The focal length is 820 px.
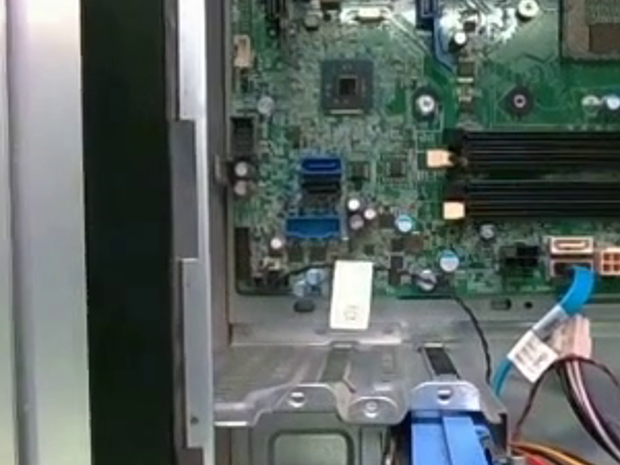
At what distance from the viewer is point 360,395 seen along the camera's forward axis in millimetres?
205

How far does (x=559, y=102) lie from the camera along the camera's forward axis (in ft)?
1.09

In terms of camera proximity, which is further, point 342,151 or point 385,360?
point 342,151

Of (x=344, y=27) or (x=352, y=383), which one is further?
(x=344, y=27)

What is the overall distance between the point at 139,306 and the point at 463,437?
0.256ft

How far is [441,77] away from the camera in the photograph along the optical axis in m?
0.34

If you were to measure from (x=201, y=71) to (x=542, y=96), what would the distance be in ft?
0.61

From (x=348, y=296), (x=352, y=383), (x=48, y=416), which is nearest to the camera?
(x=352, y=383)

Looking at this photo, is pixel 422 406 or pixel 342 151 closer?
pixel 422 406

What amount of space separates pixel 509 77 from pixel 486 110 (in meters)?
0.02

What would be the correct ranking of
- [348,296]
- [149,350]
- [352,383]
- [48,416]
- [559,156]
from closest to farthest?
[149,350]
[352,383]
[348,296]
[559,156]
[48,416]

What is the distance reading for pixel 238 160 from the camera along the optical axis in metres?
0.34

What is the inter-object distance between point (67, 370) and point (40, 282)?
41mm

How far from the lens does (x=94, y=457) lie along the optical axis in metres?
0.19

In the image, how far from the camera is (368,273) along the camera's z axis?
283mm

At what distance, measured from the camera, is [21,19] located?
0.37 meters

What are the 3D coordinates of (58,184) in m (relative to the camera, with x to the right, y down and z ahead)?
(-0.109, -0.021, 0.372)

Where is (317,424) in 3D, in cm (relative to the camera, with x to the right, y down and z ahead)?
(0.4, 8.4, 35.6)

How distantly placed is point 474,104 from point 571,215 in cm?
6.1

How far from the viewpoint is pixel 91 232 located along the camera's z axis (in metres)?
0.19

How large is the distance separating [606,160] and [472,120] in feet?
0.19

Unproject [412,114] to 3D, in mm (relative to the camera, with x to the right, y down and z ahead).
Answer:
(43, -49, 338)

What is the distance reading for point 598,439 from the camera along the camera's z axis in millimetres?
312
